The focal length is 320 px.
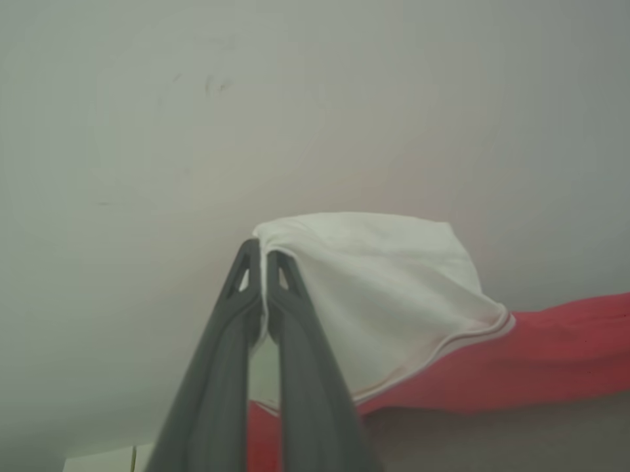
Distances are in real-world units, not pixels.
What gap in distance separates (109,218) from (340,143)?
8.92 inches

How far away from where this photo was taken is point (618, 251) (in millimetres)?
471

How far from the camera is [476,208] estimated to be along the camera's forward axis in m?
0.38

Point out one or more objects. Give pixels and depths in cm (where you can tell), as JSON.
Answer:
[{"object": "garment", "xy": [545, 360]}, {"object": "wall", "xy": [87, 132], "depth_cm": 24.6}, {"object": "white sleeve", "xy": [382, 282]}]

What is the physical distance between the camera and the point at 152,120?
255mm

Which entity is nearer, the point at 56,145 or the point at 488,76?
the point at 56,145

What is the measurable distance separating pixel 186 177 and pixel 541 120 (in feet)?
1.19

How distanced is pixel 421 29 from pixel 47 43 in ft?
1.00

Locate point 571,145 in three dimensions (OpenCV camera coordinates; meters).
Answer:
(0.279, -0.100, 0.371)

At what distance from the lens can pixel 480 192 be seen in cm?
36.8

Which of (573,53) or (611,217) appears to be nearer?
(573,53)

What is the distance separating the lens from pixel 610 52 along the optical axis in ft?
1.09

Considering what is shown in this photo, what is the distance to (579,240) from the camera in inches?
17.31

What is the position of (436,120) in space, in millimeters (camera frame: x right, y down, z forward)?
(116, -112, 318)

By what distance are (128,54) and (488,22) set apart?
309 millimetres

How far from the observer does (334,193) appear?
1.062 feet

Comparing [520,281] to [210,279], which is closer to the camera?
[210,279]

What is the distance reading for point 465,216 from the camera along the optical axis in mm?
377
